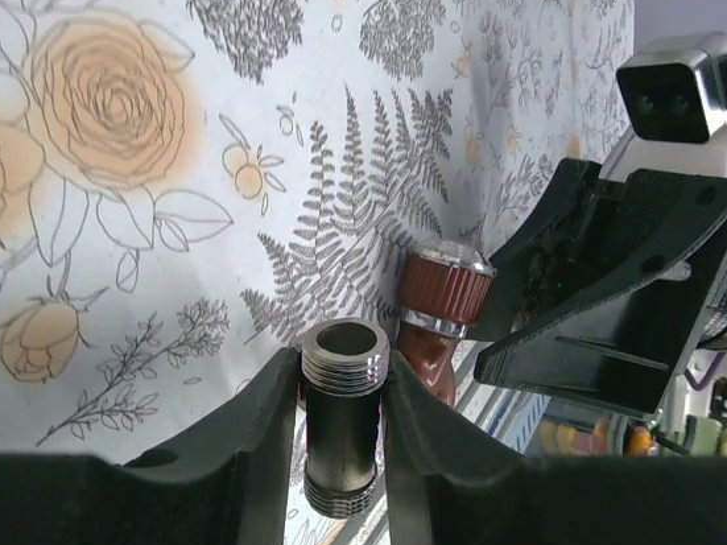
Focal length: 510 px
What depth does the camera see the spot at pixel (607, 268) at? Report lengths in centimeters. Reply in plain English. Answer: The distance between the lens and the spot at pixel (607, 268) is 24.6 cm.
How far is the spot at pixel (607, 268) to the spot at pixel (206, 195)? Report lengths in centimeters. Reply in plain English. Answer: A string stretched from the spot at pixel (607, 268) to the spot at pixel (206, 195) would measure 19.1 cm.
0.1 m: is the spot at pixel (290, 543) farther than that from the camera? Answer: Yes.
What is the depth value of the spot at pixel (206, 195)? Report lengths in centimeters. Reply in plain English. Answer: From where the picture was taken, the spot at pixel (206, 195) is about 14.4 cm away.
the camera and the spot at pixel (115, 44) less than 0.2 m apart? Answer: Yes.
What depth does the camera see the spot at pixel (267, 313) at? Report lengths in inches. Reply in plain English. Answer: The distance between the lens and the spot at pixel (267, 313) is 6.6 in.
